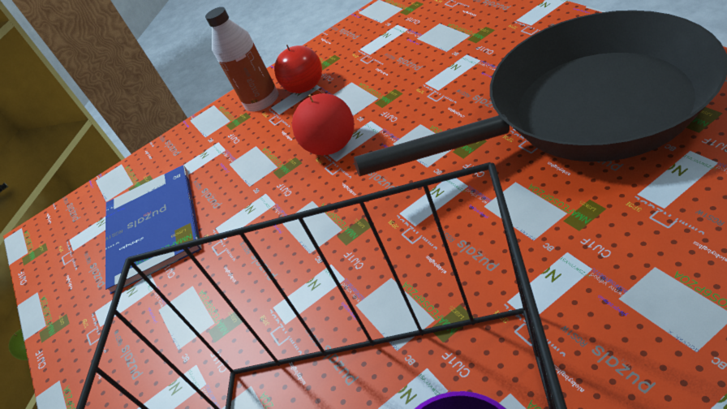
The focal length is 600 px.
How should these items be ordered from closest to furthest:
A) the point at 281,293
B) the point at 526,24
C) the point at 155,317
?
the point at 281,293 < the point at 155,317 < the point at 526,24

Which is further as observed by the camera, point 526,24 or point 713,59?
point 526,24

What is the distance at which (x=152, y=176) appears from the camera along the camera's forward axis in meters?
0.881

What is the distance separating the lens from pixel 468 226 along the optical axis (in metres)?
0.619

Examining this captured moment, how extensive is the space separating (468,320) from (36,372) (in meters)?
0.488

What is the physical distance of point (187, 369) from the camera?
1.992ft

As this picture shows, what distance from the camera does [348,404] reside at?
52.2 cm

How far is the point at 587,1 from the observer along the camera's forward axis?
239.6cm

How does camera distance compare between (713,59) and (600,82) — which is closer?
(713,59)

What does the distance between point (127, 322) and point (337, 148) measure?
0.377 m

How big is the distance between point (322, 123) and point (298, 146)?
0.097 meters

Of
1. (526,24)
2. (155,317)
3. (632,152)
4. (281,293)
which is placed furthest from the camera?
(526,24)

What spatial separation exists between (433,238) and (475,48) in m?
0.347

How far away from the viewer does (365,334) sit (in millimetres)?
543

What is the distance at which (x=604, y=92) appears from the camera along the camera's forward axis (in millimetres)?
690

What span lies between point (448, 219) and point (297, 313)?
0.204 metres

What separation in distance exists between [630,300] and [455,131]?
0.247m

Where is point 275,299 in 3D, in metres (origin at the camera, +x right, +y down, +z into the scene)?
(-0.093, 0.100, 0.635)

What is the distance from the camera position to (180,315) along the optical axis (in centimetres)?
51.4

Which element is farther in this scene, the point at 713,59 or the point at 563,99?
the point at 563,99

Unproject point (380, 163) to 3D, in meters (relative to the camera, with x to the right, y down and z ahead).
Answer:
(0.018, -0.043, 0.634)

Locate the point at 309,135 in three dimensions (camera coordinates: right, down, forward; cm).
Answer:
(-6.6, -8.5, 73.4)

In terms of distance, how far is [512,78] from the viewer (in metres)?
0.727
